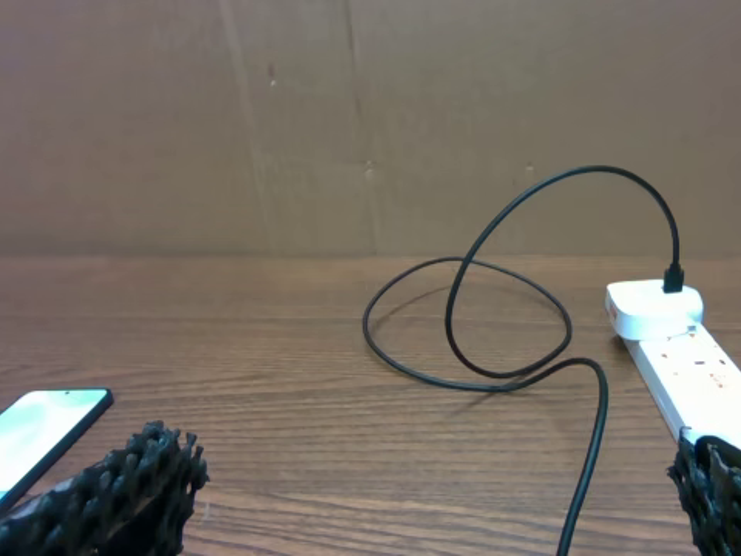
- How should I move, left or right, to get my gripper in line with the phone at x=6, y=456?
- left
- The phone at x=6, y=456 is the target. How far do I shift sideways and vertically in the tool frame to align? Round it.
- 31 centimeters to the left, 19 centimeters down
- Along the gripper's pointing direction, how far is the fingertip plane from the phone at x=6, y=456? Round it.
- 19 centimeters
